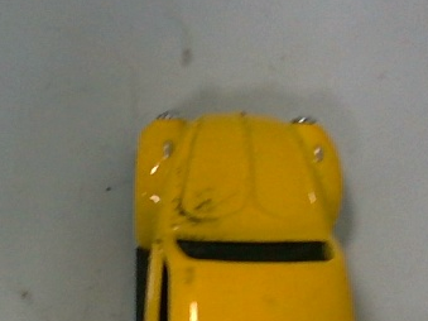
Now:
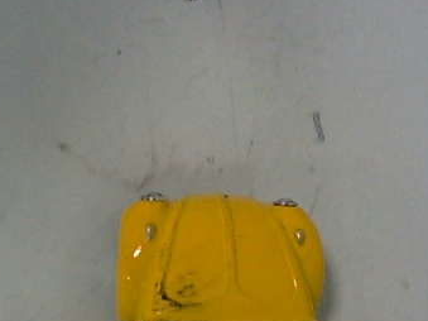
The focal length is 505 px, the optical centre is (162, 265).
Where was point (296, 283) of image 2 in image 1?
moved
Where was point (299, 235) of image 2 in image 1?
moved
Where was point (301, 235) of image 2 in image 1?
moved
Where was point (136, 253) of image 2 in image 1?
moved
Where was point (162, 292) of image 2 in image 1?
moved
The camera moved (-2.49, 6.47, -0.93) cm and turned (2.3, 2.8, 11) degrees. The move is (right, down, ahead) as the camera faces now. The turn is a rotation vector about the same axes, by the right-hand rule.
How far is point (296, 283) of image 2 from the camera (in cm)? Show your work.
Match in image 1: it moved, so can't triangulate
Estimated depth ≈ 10.3 cm
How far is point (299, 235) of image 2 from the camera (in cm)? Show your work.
Match in image 1: it moved, so can't triangulate
Estimated depth ≈ 11.7 cm
